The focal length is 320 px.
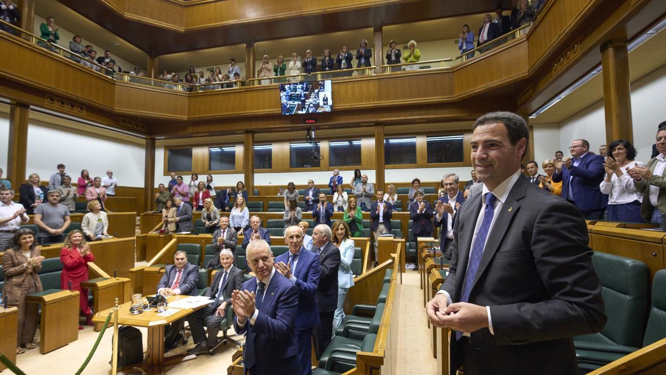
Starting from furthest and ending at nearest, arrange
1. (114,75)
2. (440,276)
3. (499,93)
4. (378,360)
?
(114,75)
(499,93)
(440,276)
(378,360)

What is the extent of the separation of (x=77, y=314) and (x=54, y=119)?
760cm

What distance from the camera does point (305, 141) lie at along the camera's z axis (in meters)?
10.8

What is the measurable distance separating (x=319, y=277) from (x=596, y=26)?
444cm

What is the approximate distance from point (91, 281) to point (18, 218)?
57.5 inches

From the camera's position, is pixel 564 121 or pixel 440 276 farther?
pixel 564 121

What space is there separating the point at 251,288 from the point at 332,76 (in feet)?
23.6

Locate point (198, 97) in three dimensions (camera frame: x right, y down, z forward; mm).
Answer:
(-3728, -2501, 8844)

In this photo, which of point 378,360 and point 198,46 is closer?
point 378,360

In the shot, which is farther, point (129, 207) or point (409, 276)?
point (129, 207)

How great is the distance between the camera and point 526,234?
0.80 metres

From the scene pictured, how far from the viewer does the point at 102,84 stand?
7.75m

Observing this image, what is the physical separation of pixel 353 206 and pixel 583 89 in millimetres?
4942

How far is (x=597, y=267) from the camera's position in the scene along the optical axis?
170cm

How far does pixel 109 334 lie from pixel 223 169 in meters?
8.27

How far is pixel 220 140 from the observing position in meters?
11.2

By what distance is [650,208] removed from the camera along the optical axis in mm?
2234

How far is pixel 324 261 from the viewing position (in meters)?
2.60

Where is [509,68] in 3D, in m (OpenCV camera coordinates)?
(3.31, -2.22, 5.95)

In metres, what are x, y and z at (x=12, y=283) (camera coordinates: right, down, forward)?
(-3.20, 0.96, 3.18)

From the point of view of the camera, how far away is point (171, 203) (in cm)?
664

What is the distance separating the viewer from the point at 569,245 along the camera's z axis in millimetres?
734

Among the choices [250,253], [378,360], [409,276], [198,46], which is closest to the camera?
[378,360]
